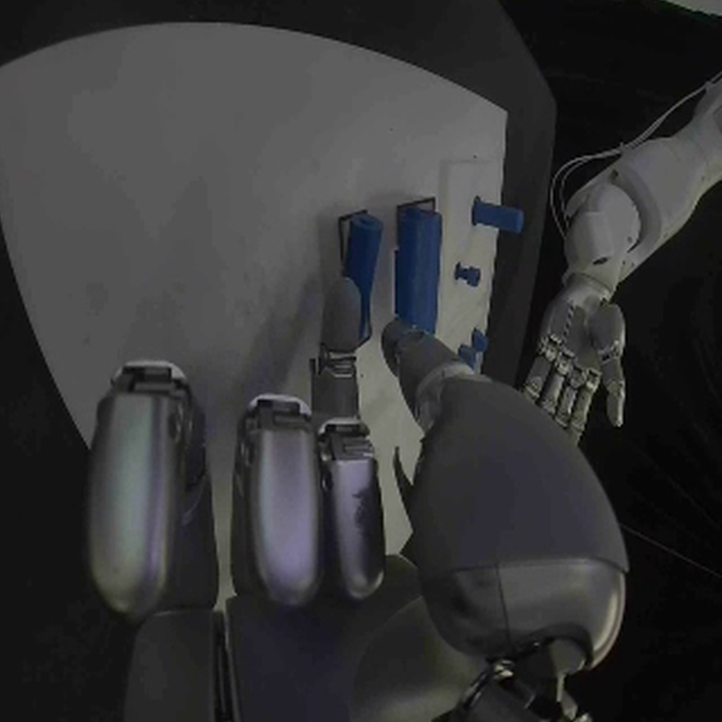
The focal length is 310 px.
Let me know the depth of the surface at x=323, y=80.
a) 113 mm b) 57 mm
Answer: a) 113 mm
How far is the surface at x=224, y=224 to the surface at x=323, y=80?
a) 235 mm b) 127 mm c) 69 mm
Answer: c) 69 mm
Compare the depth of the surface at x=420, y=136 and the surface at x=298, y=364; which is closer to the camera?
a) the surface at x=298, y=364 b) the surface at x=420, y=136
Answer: a) the surface at x=298, y=364
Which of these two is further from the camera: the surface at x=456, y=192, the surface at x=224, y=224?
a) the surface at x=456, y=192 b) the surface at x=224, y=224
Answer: a) the surface at x=456, y=192
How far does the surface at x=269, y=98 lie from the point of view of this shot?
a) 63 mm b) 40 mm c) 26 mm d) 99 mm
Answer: d) 99 mm
